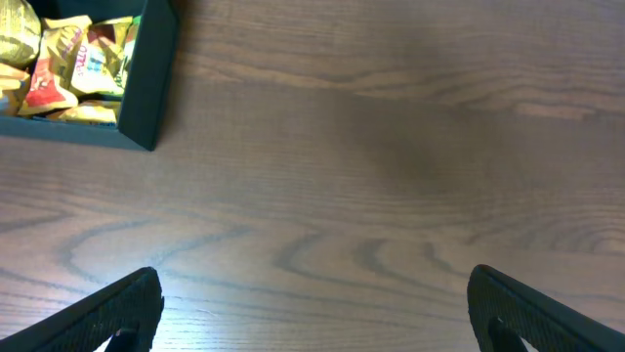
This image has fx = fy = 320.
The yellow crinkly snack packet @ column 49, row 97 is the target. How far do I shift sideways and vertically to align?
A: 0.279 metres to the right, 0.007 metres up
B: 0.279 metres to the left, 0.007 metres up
B

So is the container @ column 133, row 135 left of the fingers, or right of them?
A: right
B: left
B

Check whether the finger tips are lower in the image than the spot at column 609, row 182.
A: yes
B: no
A

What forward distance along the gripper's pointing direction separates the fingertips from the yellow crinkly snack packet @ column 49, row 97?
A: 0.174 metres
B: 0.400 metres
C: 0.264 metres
C

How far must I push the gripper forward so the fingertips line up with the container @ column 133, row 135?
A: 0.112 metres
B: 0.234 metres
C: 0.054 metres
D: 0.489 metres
B

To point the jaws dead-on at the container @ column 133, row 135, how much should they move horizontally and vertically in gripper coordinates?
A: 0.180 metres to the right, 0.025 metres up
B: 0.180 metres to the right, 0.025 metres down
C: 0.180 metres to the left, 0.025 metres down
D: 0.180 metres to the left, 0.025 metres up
C

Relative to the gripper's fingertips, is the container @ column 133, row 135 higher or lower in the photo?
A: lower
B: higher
B

